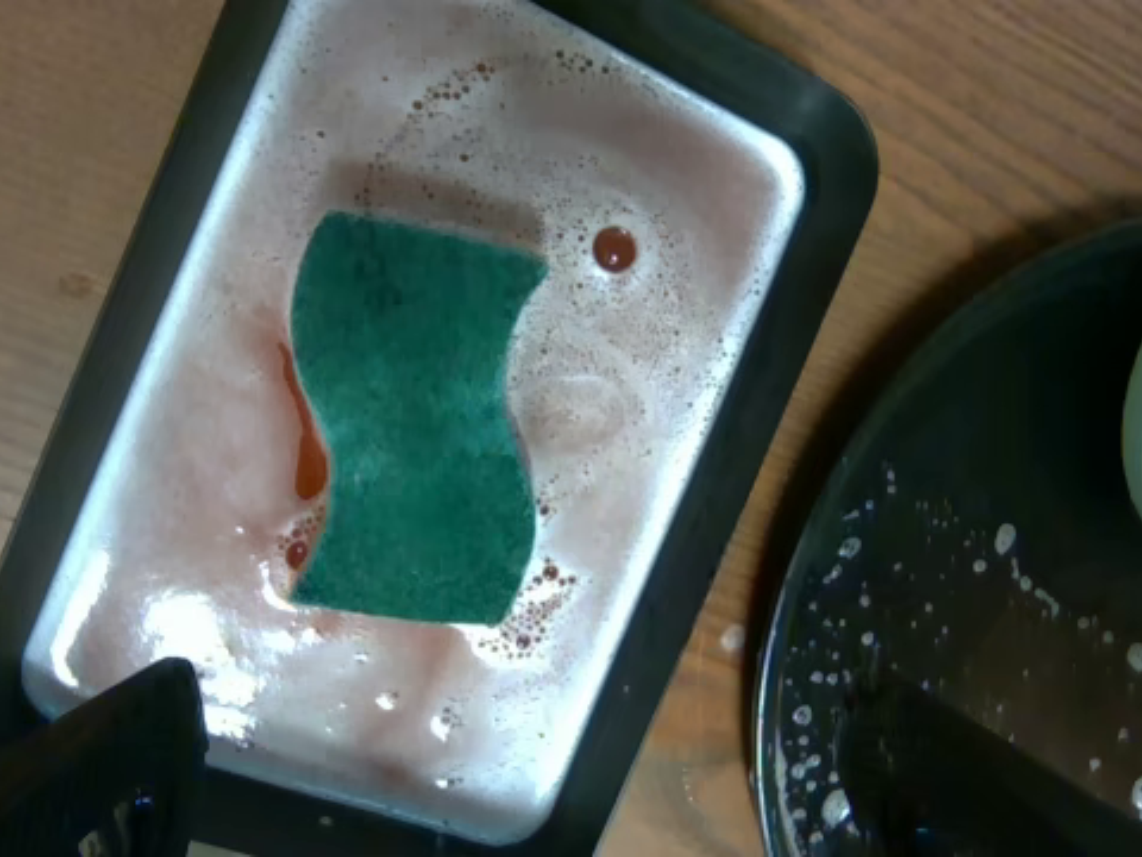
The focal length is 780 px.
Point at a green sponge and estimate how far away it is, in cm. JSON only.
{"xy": [412, 293], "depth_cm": 22.2}
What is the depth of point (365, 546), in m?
0.227
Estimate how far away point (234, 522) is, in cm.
24.0
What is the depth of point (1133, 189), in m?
0.303
